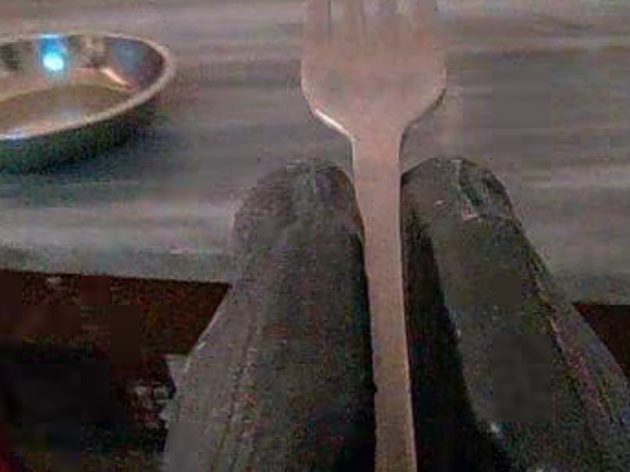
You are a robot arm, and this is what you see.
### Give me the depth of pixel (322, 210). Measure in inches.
3.1 in

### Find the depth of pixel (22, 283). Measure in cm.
32.2 cm

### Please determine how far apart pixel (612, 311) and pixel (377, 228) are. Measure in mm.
222 mm

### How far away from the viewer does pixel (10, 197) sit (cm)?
33.2 cm

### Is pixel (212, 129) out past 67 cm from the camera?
No

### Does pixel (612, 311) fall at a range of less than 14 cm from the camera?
No

